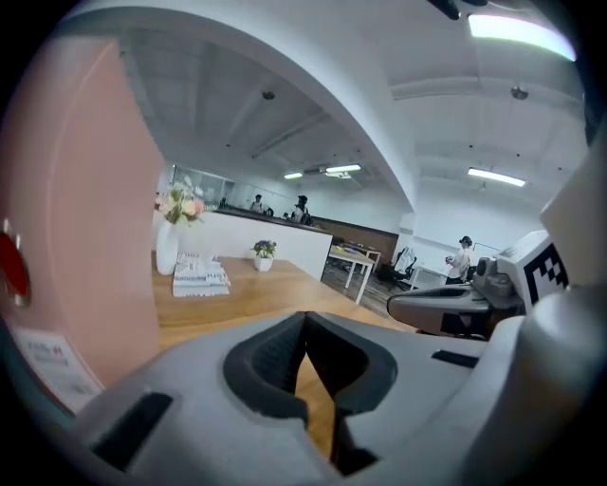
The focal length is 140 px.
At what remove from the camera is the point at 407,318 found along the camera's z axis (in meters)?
0.117

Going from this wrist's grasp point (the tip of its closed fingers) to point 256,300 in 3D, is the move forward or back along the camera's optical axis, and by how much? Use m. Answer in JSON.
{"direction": "forward", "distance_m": 0.323}

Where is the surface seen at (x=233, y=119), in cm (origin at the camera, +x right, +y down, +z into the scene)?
(-199.3, -350.0, 311.5)

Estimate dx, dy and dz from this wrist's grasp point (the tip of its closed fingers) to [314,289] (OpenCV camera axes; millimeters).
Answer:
(42, 170, 518)

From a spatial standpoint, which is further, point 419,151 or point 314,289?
point 419,151

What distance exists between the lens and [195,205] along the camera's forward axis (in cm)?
35.6

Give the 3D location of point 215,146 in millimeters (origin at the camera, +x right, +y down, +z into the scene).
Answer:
(-3234, -3490, 4229)

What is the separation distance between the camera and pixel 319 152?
13.667 ft

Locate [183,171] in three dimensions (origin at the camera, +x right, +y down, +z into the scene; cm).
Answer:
(-427.4, -248.8, 391.2)

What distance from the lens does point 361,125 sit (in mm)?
1203

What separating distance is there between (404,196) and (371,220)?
1829 millimetres

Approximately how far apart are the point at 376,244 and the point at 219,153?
21.228ft

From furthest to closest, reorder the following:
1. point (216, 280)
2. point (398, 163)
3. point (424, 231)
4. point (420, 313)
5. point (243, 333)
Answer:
point (424, 231) → point (398, 163) → point (216, 280) → point (420, 313) → point (243, 333)

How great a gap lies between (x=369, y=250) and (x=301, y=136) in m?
3.875

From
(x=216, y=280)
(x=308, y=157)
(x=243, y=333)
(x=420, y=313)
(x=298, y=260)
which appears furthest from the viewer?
(x=308, y=157)

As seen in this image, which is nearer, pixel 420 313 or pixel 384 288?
pixel 420 313

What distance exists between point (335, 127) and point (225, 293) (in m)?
3.851

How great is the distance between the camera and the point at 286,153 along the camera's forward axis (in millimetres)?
4736

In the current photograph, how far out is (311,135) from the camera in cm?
336.3

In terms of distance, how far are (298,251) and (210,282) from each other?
2.292 feet

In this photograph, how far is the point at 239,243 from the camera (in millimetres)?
750

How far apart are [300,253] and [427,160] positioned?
3.977 metres

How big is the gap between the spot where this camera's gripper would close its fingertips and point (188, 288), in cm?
40.9

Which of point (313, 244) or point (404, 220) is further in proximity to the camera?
point (404, 220)

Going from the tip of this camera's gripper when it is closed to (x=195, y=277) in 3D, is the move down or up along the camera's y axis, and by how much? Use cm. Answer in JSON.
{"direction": "down", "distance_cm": 6.1}

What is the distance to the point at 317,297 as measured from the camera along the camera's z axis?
1.845 ft

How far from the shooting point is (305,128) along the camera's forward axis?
122.70 inches
